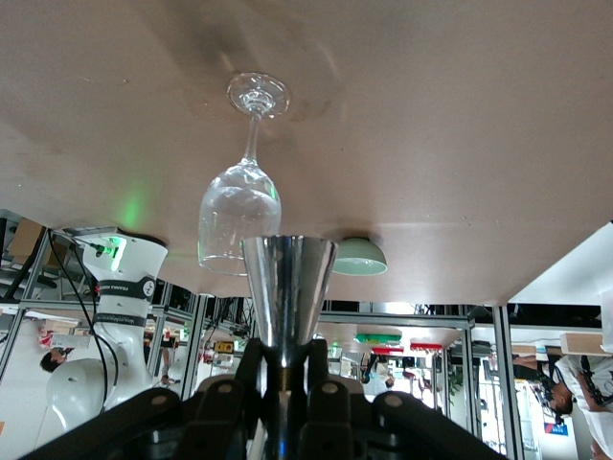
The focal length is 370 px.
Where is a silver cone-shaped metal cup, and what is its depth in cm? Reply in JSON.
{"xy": [288, 267], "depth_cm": 14.0}
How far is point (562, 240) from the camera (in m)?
0.73
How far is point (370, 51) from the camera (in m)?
0.34
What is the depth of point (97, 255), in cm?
89.1
